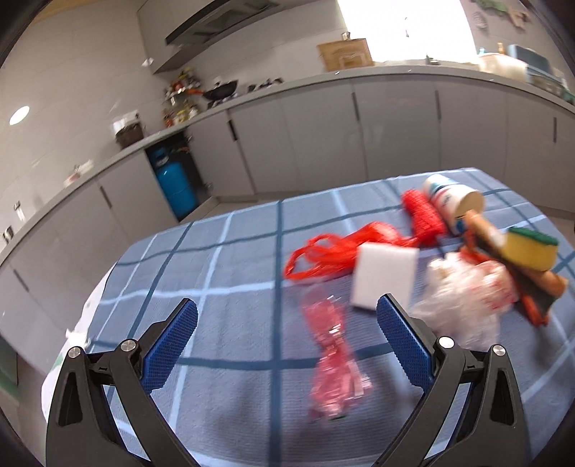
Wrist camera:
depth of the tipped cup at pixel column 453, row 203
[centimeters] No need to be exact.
About 22 cm.
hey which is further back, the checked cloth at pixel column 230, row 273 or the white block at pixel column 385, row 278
That's the checked cloth.
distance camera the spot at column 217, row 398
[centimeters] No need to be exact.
Approximately 16 cm.
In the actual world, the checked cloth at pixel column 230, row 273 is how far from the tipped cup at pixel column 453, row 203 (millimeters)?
Around 313 mm.
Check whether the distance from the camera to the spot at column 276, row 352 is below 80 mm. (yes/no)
No.
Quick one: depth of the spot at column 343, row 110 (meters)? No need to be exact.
That's 0.99 m.
